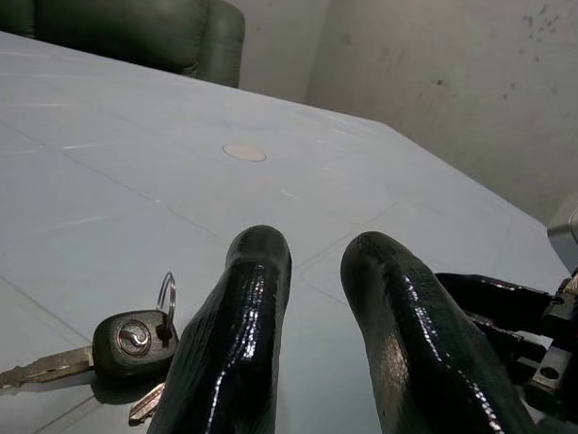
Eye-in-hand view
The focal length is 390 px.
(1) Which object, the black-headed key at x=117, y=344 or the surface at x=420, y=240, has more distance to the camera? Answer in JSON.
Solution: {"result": "surface at x=420, y=240"}
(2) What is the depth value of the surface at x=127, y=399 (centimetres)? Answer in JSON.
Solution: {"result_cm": 14.7}
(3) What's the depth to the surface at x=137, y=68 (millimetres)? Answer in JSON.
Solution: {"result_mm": 668}
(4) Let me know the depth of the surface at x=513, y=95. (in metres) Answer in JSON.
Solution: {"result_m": 0.793}
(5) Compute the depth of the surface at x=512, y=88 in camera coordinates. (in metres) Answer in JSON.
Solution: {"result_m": 0.794}
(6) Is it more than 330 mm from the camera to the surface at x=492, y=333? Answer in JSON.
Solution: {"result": false}
